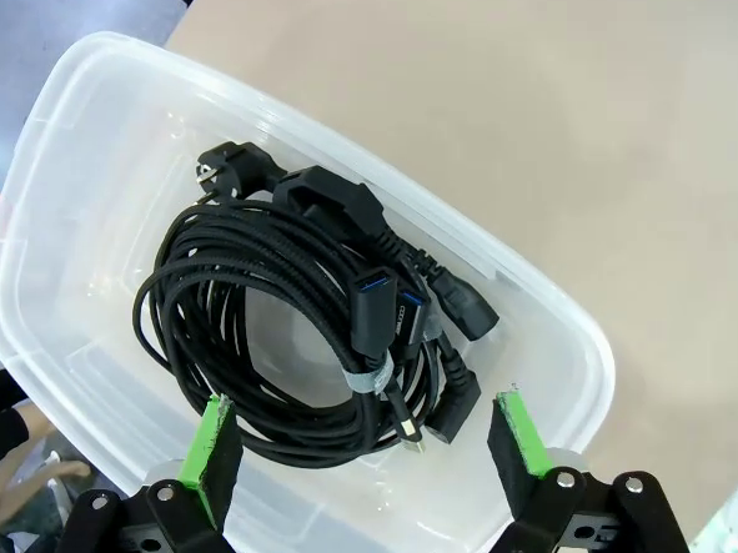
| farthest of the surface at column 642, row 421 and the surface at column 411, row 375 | The surface at column 642, row 421. |
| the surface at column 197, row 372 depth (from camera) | 24.9 cm. |
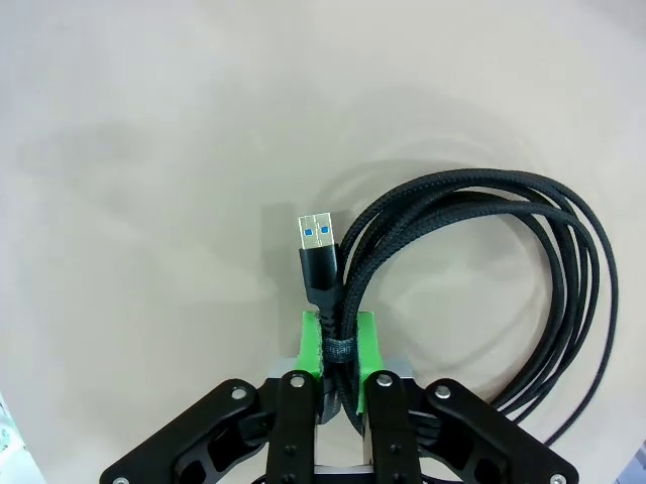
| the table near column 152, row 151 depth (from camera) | 14.7 cm. |
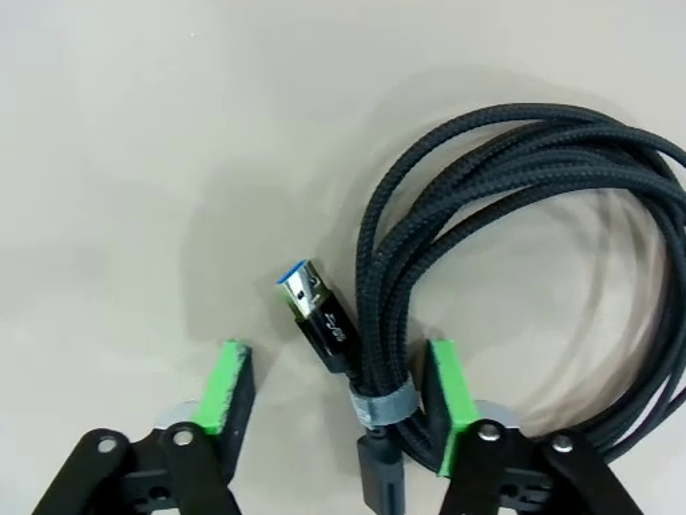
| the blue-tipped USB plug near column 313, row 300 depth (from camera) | 13.6 cm. |
